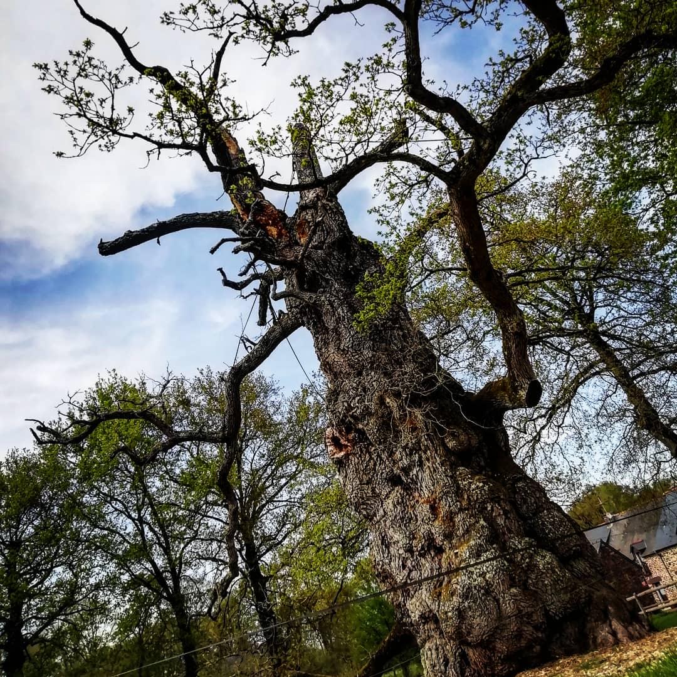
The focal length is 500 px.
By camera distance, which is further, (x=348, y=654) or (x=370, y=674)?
(x=348, y=654)

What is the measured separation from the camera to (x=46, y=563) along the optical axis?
584 inches

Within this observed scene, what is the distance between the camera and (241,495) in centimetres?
1509

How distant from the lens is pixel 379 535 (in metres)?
5.47

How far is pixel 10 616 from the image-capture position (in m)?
14.2

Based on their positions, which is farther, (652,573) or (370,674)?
(652,573)

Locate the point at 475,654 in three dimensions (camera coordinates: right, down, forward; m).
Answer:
(1.20, 2.77, 4.41)

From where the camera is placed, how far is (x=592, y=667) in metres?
3.81

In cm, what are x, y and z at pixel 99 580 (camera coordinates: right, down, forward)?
(-717, 727, 1515)

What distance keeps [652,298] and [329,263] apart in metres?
5.48

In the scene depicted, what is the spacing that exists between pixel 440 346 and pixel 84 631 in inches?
553

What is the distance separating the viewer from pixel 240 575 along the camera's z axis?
720 centimetres

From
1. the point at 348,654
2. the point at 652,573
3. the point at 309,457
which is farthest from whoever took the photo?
the point at 652,573

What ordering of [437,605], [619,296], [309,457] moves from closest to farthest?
[437,605] < [619,296] < [309,457]

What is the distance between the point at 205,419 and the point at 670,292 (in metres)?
13.0

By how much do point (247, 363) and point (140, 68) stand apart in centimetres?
403

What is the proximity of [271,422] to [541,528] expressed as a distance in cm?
1218

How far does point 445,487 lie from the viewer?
16.9 ft

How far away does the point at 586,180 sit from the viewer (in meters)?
8.05

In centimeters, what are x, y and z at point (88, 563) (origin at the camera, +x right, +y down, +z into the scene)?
(-749, 675, 1509)

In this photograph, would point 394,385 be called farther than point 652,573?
No

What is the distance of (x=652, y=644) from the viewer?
395 cm

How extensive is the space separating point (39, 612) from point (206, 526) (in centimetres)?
517
